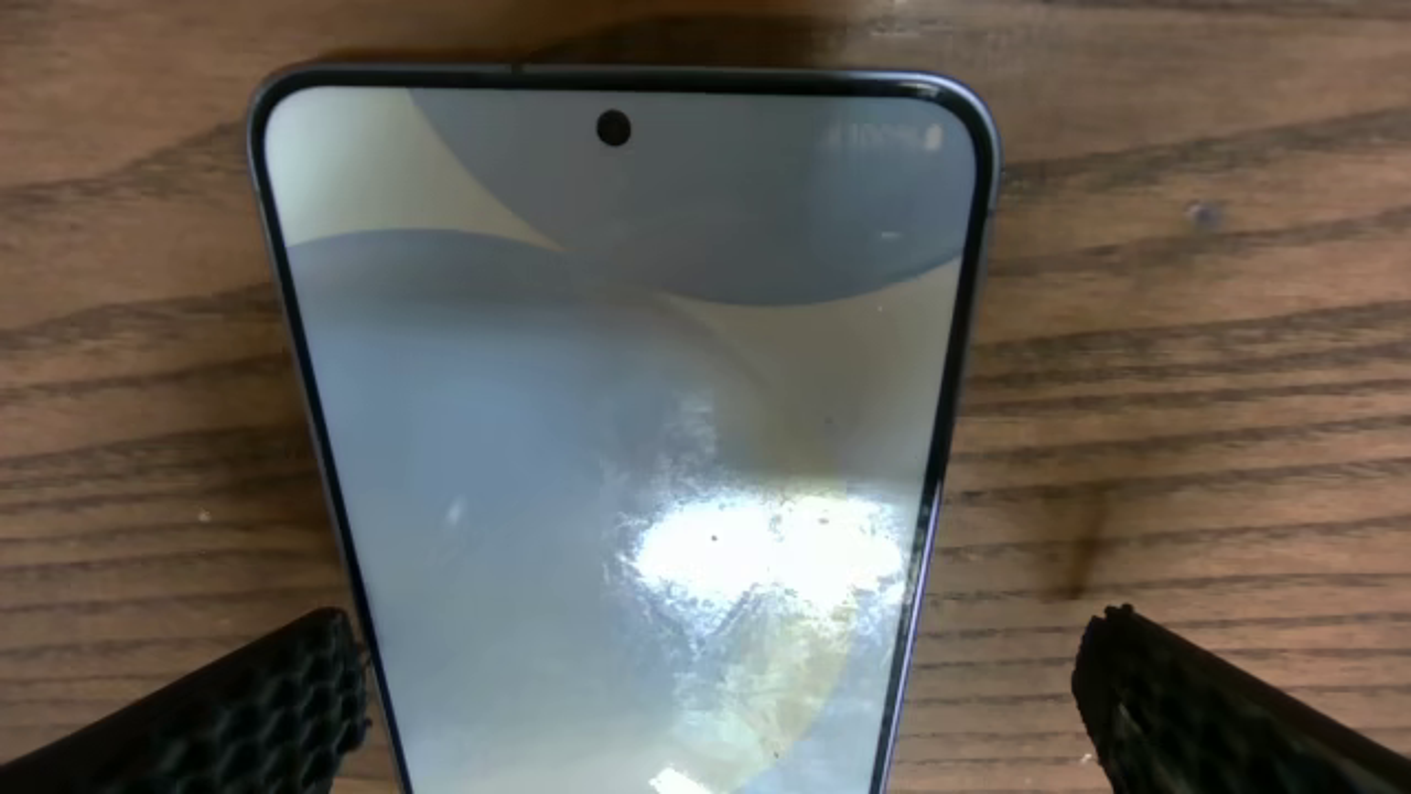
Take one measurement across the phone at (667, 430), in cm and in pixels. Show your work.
Actual size: about 7.5 cm
Opposite edges: (314, 430), (951, 430)
Size in the image = 951 - 314 = 637 px
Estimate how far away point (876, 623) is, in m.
0.094
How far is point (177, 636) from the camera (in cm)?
11.0
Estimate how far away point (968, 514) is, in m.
0.097
